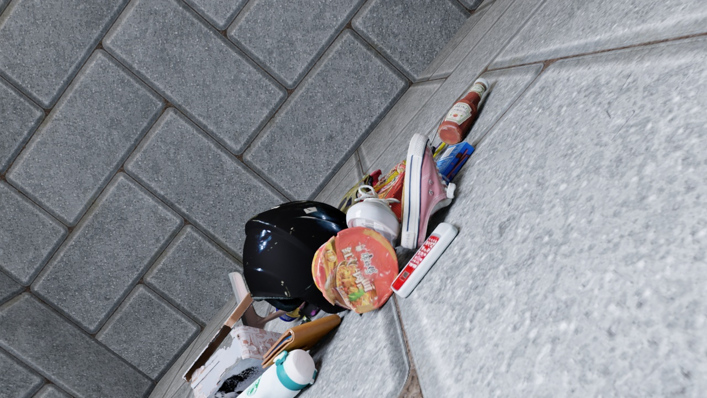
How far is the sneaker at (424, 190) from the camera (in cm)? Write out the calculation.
Edges: (426, 136), (413, 249)
Physical size across the line of sight ≈ 20.2 cm
Size in the image = √((426 − 413)² + (249 − 136)²) = 114 px
Focal length ≈ 510 px
Depth = focal length × physical size ÷ size in the image = 510 × 20.2 ÷ 114 = 90.4 cm
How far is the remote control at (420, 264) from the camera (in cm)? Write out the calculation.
Edges: (451, 224), (396, 294)
Physical size across the line of sight ≈ 13.8 cm
Size in the image = √((451 − 396)² + (294 − 224)²) = 89 px
Depth = focal length × physical size ÷ size in the image = 510 × 13.8 ÷ 89 = 79.1 cm
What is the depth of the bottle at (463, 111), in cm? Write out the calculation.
Edges: (484, 79), (444, 143)
Physical size across the line of sight ≈ 17.3 cm
Size in the image = √((484 − 444)² + (143 − 79)²) = 75 px
Depth = focal length × physical size ÷ size in the image = 510 × 17.3 ÷ 75 = 117.6 cm
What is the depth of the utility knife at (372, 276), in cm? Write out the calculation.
Edges: (369, 239), (368, 311)
Physical size across the line of sight ≈ 13.2 cm
Size in the image = √((369 − 368)² + (311 − 239)²) = 72 px
Depth = focal length × physical size ÷ size in the image = 510 × 13.2 ÷ 72 = 93.5 cm
